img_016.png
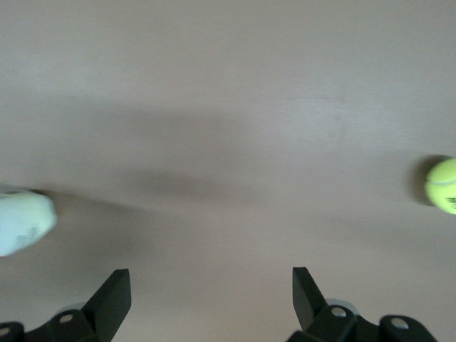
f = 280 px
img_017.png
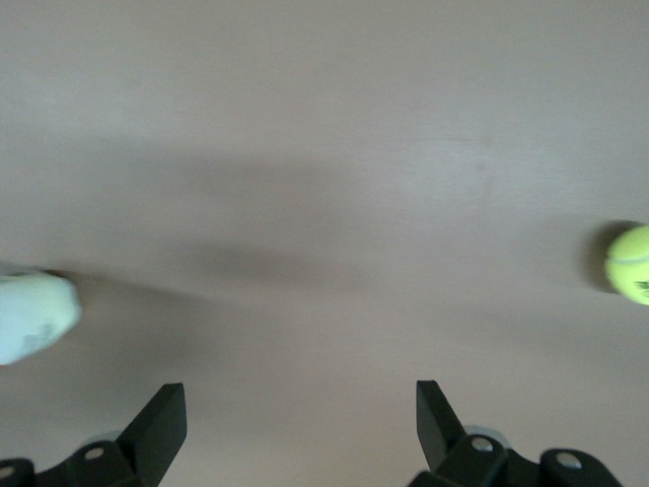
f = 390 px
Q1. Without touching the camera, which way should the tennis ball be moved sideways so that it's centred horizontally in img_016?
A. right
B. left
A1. B. left

